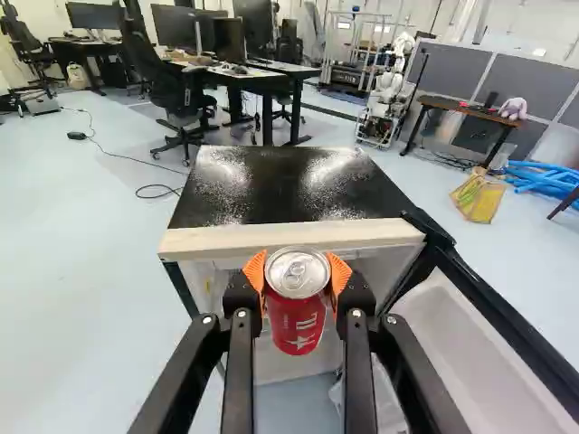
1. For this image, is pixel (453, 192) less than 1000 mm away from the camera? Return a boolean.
False
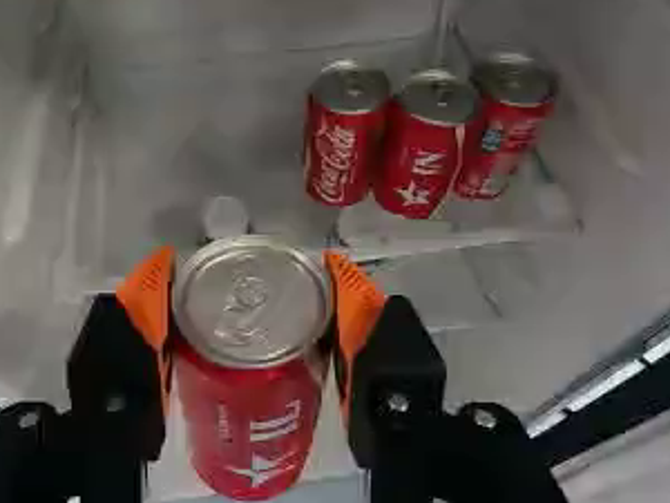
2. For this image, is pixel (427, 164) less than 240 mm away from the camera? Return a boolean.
False
